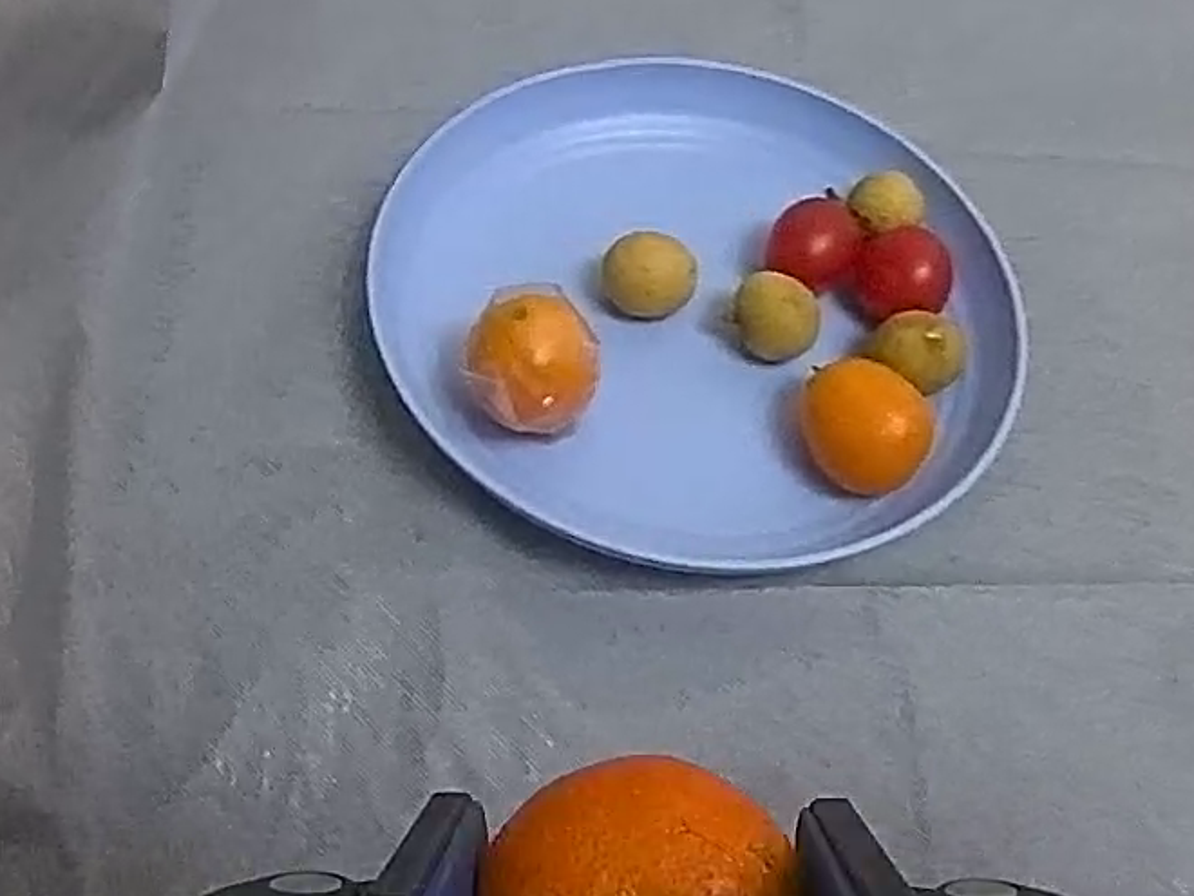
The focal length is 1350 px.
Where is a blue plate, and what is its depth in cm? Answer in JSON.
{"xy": [668, 495], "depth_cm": 37.1}
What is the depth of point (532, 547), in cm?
35.8
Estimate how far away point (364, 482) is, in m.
0.364
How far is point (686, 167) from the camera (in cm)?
43.2
